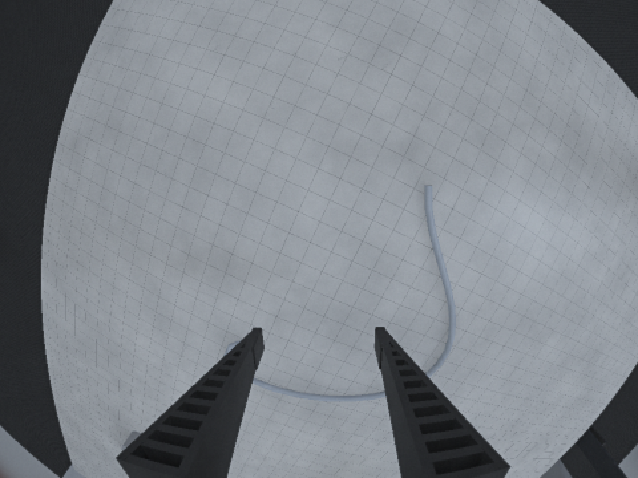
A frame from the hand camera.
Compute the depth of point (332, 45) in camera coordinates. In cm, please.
roughly 20.3 cm

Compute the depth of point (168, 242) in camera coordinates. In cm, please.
roughly 24.7 cm

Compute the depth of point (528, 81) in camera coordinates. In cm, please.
roughly 19.7 cm

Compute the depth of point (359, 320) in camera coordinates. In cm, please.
roughly 25.5 cm

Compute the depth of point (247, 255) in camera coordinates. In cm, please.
roughly 24.5 cm

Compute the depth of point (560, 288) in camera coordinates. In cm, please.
roughly 23.9 cm

